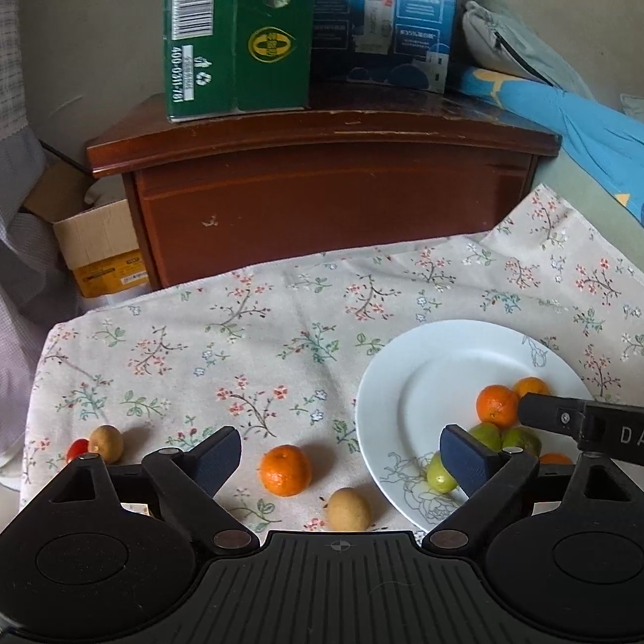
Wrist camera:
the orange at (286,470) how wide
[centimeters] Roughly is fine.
3cm.
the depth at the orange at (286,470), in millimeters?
208mm.
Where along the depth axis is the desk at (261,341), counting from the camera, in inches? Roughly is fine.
12in.
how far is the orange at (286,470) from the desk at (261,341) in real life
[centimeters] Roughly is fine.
13cm.
